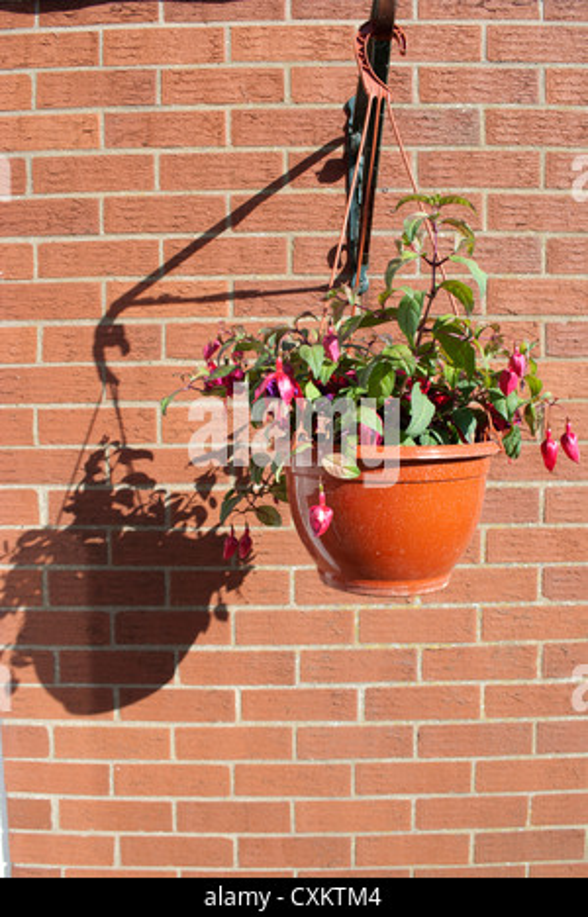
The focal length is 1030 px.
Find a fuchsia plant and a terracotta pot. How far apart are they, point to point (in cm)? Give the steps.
Fuchsia plant: at (387, 367), depth ≈ 131.5 cm
Terracotta pot: at (394, 518), depth ≈ 134.3 cm
Difference across the image ≈ 19.5 cm
Depth difference = 134.3 - 131.5 = 2.8 cm
Straight-line distance = √(difference across the image² + depth difference²) = √(19.5² + 2.8²) = 19.7 cm
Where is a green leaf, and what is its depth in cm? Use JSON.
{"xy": [420, 414], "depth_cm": 129.9}
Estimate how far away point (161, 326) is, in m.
1.79
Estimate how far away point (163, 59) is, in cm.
176.1
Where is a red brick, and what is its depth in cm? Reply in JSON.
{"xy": [222, 87], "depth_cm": 176.0}
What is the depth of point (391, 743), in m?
1.82
